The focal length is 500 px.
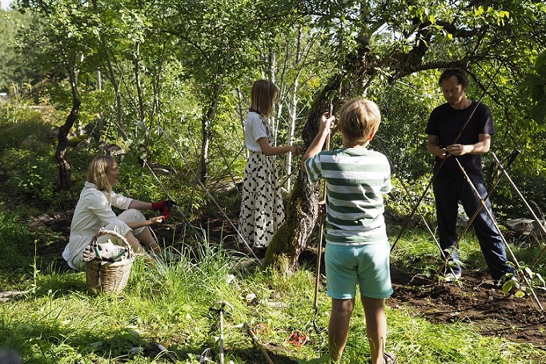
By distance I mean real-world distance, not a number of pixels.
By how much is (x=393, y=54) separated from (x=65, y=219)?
3.87 meters

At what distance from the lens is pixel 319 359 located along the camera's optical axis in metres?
2.38

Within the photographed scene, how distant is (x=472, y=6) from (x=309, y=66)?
2.40 meters

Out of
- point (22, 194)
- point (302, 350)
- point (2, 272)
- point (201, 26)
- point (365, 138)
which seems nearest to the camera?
point (365, 138)

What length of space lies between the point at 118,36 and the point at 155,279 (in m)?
2.75

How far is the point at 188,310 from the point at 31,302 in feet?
3.51

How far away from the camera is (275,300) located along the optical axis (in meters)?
3.53

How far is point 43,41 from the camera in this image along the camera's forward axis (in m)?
5.55

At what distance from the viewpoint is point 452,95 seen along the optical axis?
3.72 m

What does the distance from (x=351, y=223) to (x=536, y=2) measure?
1.16 meters

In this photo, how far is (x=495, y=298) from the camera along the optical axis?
3.76 metres

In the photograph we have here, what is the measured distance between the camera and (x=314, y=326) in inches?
119

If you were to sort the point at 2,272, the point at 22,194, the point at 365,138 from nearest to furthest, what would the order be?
the point at 365,138 < the point at 2,272 < the point at 22,194

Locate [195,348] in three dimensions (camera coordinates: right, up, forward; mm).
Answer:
(-431, -930, 2807)

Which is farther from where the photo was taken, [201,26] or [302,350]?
[201,26]

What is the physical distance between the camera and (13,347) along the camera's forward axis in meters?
2.45

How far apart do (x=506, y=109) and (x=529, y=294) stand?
190 centimetres

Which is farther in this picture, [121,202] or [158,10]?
[158,10]

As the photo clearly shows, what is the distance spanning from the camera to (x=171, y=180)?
21.5ft

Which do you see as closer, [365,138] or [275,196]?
[365,138]

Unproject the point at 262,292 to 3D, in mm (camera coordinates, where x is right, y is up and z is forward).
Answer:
(-77, -791, 3600)

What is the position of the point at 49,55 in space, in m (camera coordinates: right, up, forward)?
(-2.63, 1.49, 5.93)

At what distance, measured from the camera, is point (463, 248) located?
5.13 m
